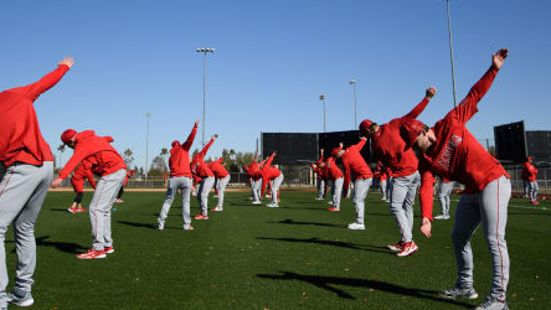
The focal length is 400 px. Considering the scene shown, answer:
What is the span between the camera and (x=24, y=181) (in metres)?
3.42

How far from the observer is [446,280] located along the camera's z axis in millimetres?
5243

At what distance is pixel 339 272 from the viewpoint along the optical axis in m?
5.59

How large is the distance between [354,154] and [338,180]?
21.4 ft

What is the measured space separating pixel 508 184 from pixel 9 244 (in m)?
8.17

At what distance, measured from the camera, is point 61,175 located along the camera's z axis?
14.5 feet

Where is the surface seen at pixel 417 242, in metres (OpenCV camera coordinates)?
(2.85, 1.79, 8.47)

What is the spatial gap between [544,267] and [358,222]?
4783 mm

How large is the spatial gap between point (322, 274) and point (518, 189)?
34380 mm

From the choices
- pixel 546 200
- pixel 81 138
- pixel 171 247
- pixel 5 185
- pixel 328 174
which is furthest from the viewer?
pixel 546 200

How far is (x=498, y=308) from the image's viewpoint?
13.1 feet

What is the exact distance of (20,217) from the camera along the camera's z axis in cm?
366

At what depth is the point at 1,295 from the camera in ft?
10.8

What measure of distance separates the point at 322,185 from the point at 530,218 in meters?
14.7

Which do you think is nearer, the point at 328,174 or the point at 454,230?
the point at 454,230

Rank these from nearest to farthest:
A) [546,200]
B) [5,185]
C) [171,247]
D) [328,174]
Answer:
1. [5,185]
2. [171,247]
3. [328,174]
4. [546,200]

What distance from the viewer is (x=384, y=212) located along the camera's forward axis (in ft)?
51.2

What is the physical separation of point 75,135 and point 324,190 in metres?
21.1

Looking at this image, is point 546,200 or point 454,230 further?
point 546,200

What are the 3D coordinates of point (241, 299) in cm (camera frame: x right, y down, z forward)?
(-37, 154, 421)

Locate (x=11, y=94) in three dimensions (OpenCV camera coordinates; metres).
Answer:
(-2.46, -0.56, 3.46)

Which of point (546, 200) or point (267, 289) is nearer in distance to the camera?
point (267, 289)

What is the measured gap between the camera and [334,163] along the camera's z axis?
16.4m
